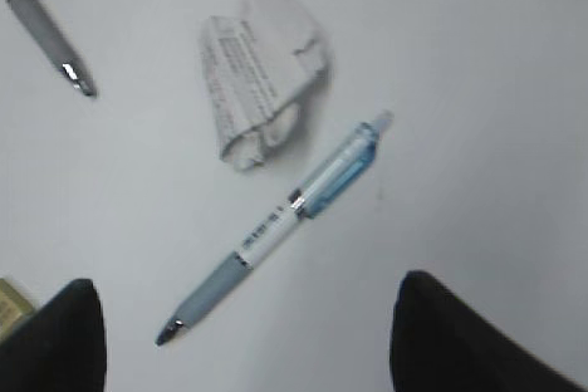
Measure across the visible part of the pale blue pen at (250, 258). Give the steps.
Physical span ≈ 14.2 cm
Edges: (163, 345), (391, 119)
Span in the image = √((391 - 163)² + (345 - 119)²) = 321 px
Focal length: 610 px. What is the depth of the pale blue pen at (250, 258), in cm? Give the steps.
Depth = focal length · physical span / span in the image = 610 · 14.2 / 321 = 27.0 cm
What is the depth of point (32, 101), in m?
0.280
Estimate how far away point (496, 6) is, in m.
0.272
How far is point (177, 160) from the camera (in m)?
0.277
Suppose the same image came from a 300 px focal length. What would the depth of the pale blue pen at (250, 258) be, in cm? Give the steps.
Depth = focal length · physical span / span in the image = 300 · 14.2 / 321 = 13.3 cm
